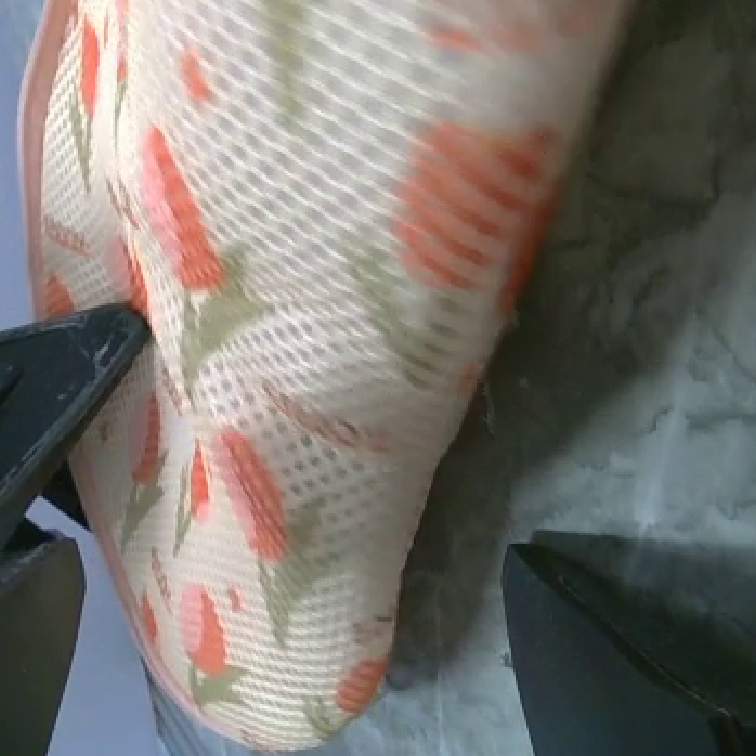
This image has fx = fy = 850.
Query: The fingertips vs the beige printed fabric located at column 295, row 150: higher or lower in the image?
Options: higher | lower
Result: lower
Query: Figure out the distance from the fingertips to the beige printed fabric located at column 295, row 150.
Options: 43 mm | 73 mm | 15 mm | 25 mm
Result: 73 mm
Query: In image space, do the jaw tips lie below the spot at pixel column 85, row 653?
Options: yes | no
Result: no
